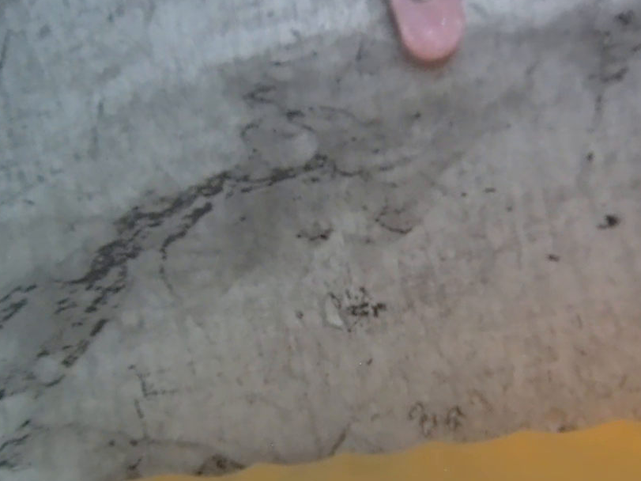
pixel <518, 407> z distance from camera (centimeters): 9.4
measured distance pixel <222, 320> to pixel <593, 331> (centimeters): 6.8
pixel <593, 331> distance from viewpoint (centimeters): 9.3
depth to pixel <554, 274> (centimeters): 9.4
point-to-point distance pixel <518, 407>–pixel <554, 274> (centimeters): 2.4
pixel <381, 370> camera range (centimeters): 9.7
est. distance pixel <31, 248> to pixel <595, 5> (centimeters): 11.0
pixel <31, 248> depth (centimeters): 10.3
